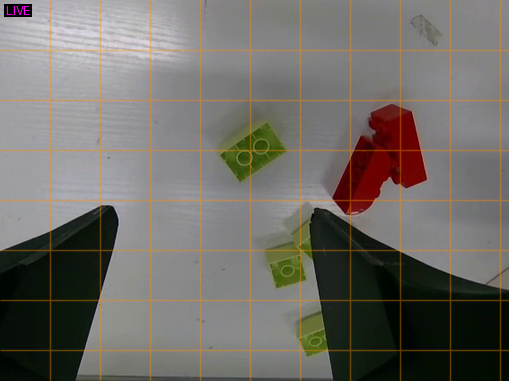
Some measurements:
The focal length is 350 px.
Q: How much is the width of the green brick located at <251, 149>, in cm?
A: Maybe 3.1 centimetres.
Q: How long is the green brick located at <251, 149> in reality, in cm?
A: It's 4.5 centimetres long.
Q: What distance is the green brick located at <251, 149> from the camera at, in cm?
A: 28.1 centimetres, roughly.
